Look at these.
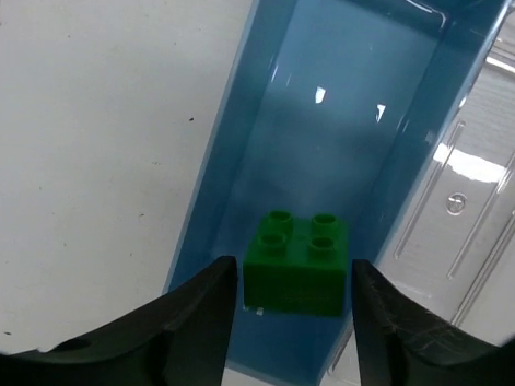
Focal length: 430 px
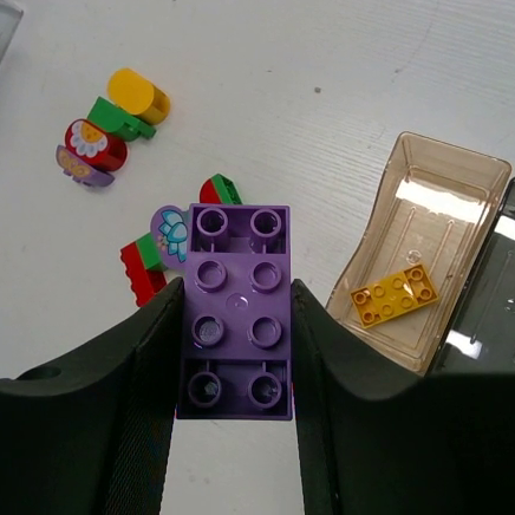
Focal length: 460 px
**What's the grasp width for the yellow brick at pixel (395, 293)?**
around 1.3 in

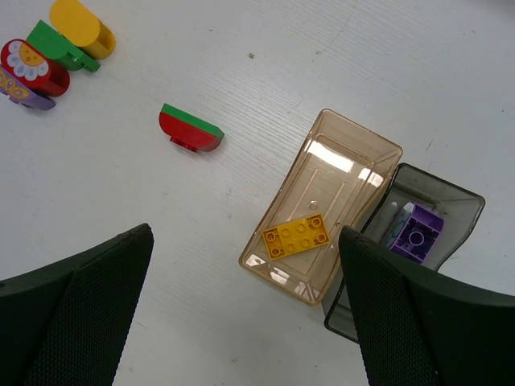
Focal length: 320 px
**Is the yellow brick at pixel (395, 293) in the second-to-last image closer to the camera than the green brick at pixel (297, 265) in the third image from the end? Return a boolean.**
false

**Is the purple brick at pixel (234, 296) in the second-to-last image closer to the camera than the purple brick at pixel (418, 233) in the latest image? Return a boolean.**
true

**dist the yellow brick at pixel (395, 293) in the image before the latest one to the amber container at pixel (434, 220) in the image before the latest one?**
around 2.9 in

